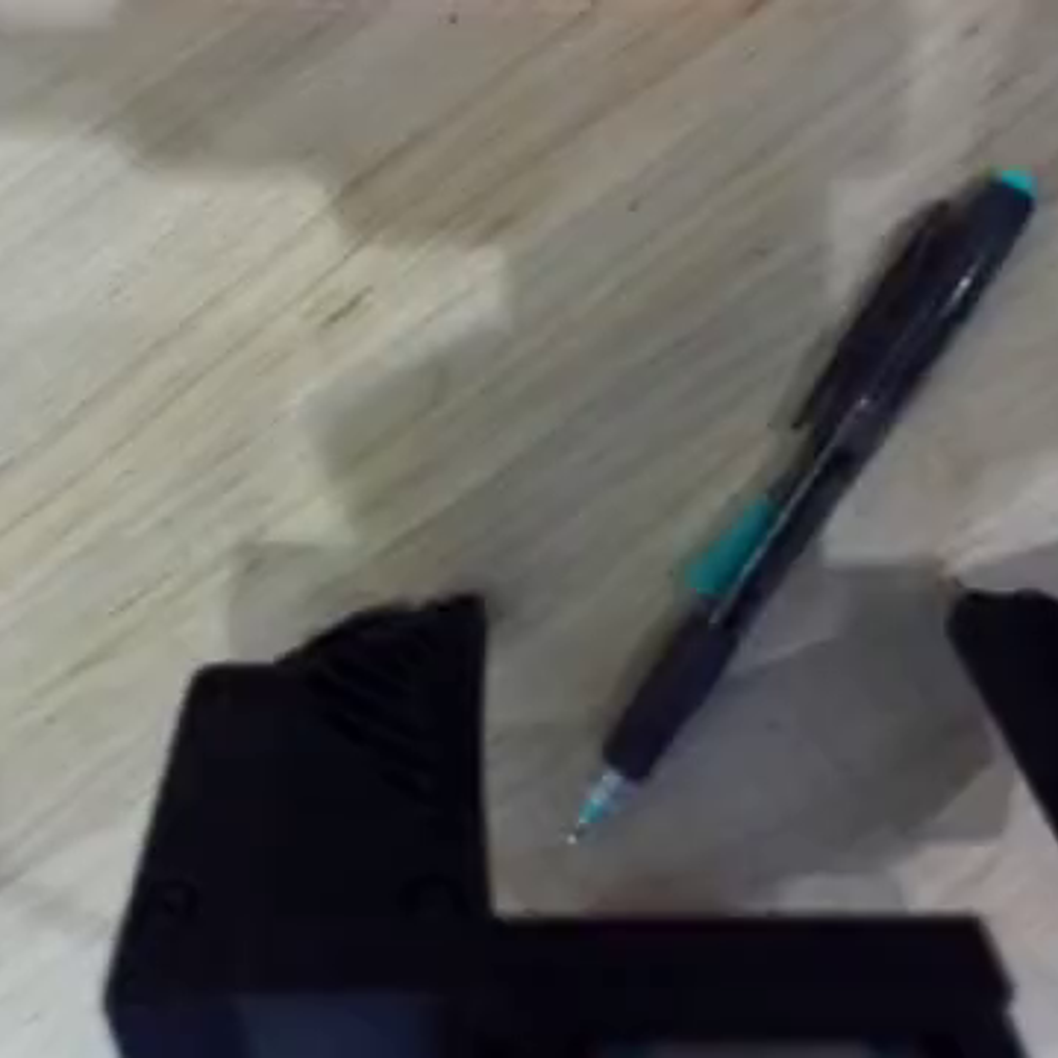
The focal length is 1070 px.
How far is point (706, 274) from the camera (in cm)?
19.4
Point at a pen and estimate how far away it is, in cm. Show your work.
Location: (950, 254)
Edge pixels: (576, 817), (1007, 171)
Size in the image = √((1007 − 576)² + (817 − 171)²) = 777 px
True size ≈ 14.3 cm
Depth = focal length × true size / size in the image = 1070 × 14.3 / 777 = 19.7 cm
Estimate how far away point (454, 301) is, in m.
0.19
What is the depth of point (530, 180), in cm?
18.9
